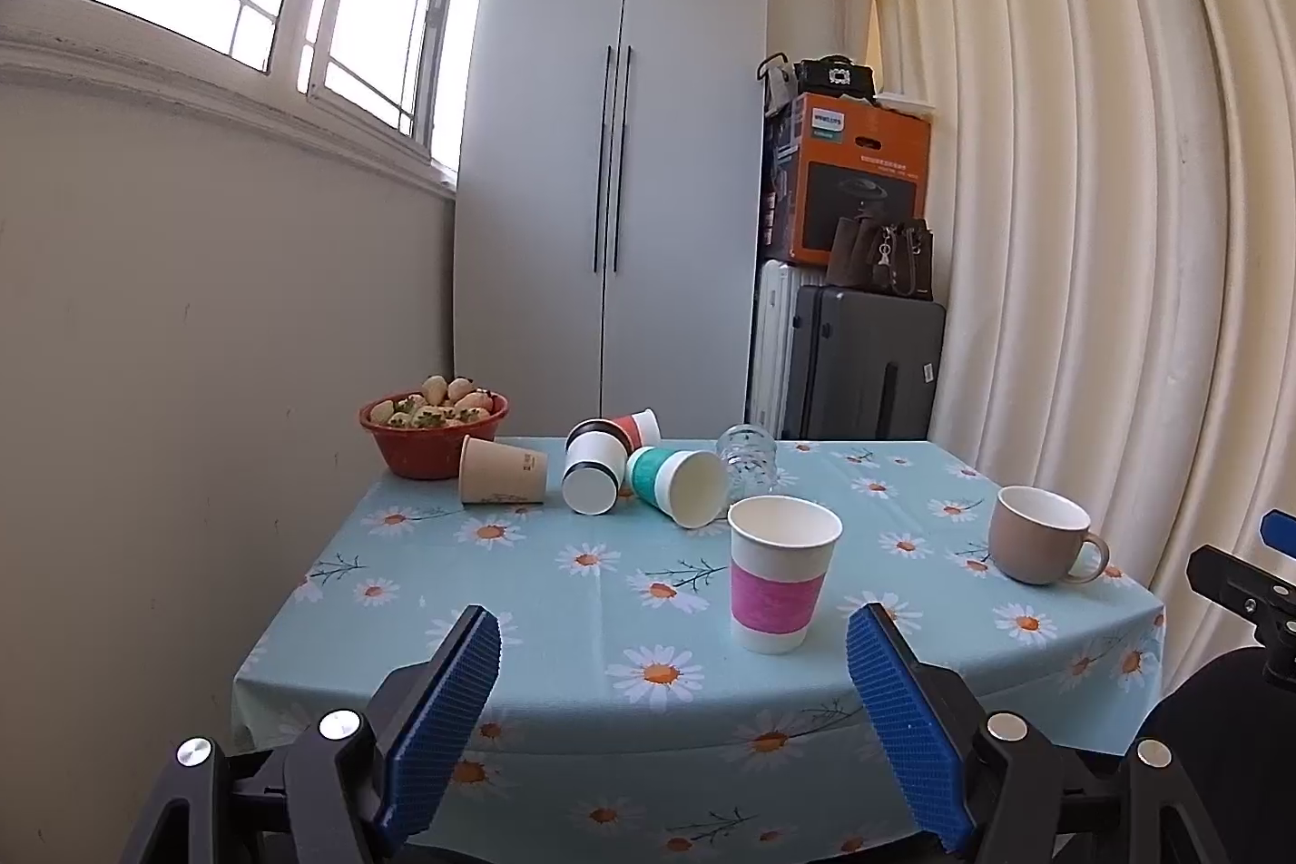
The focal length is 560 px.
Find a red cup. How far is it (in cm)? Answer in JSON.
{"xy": [636, 427], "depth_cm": 63.8}
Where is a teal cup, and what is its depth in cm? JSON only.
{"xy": [680, 485], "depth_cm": 52.1}
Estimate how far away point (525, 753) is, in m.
0.310
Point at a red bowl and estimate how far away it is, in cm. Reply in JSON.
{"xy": [432, 444], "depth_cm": 56.4}
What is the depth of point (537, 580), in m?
0.436
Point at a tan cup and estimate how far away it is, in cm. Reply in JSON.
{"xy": [500, 471], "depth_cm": 53.5}
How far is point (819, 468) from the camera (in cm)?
72.2
